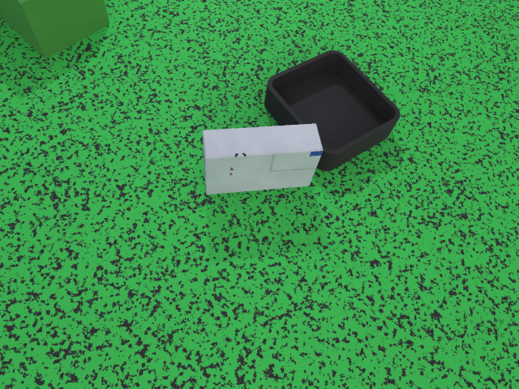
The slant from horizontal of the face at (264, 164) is 90 degrees.
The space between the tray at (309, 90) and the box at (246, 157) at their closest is 0.5 cm.
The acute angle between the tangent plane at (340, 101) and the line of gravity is 90 degrees.
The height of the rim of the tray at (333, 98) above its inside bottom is 2.0 cm.
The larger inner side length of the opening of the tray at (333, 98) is 7.9 cm.
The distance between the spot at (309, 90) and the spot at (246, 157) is 12.2 cm.
